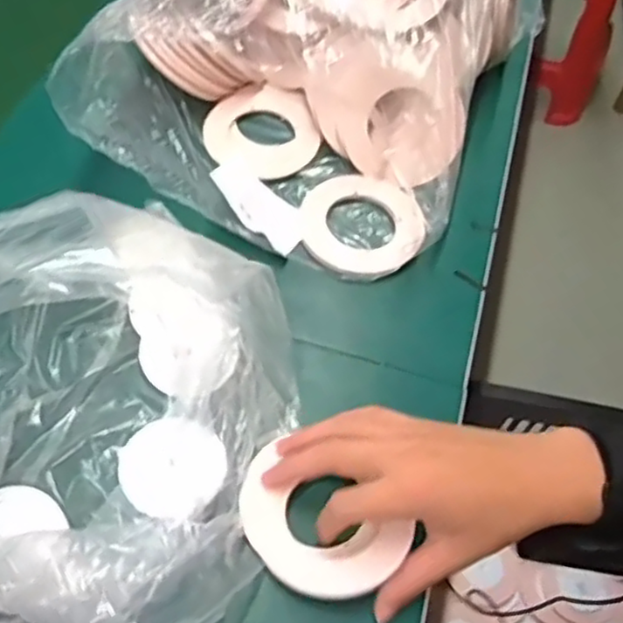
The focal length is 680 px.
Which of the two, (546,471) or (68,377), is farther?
(68,377)

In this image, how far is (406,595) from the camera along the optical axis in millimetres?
401

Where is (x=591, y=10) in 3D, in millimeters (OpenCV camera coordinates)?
(655, -703, 1656)

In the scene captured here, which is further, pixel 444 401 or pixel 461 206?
pixel 461 206

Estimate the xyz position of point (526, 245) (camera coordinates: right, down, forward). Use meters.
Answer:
(0.712, -0.215, 2.292)

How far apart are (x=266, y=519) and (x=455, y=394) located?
17.3 centimetres

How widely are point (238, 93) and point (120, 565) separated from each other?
0.44 metres

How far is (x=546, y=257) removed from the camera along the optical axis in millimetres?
2280

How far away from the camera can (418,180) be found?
0.57 m

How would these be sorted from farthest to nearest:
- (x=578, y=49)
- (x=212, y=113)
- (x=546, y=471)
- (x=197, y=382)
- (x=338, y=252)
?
(x=578, y=49) > (x=212, y=113) > (x=338, y=252) > (x=197, y=382) > (x=546, y=471)

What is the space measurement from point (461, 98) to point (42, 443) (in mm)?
423

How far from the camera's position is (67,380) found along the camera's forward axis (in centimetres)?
47.8

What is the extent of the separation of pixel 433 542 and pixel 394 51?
37.8cm

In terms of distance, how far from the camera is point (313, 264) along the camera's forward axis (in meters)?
0.54

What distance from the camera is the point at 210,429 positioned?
455mm

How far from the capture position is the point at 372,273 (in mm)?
537

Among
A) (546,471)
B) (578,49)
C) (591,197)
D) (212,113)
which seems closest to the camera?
(546,471)

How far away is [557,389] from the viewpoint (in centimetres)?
249.8

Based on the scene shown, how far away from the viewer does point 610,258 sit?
2.20 meters

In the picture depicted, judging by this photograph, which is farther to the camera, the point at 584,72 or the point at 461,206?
the point at 584,72

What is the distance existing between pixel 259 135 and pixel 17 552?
1.379ft

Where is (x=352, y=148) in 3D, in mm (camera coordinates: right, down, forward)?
(35, -140, 602)

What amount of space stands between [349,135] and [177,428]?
299mm
